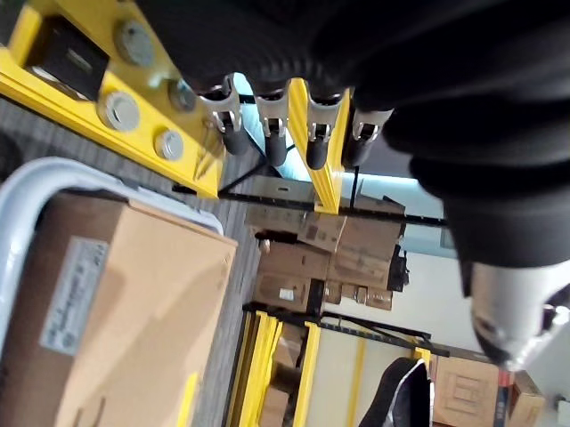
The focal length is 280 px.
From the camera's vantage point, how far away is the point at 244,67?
0.235 ft

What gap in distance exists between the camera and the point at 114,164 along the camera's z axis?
2.920 ft

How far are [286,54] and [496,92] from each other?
5.4cm

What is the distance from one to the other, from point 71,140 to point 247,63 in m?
0.928

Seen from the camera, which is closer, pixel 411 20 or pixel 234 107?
pixel 411 20

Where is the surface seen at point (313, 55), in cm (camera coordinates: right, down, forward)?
(0.5, -3.9, 6.3)

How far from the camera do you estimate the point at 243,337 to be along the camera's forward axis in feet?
6.586

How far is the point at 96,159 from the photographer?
2.745ft

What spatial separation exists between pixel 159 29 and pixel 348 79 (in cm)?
4.5

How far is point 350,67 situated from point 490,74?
0.100 feet

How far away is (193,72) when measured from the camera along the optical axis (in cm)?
7.6

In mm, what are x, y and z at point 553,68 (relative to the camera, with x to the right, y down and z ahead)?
(56, -34, 59)

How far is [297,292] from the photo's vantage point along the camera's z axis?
214.5cm

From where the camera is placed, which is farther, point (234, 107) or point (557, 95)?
point (234, 107)

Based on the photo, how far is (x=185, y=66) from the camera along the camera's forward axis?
0.074m

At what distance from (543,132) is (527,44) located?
0.024 m

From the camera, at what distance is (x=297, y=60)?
66 mm

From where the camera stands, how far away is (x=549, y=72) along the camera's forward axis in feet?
0.197

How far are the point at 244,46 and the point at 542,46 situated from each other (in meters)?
0.061

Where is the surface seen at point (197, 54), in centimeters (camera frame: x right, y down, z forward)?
(-2.3, -4.4, 7.0)
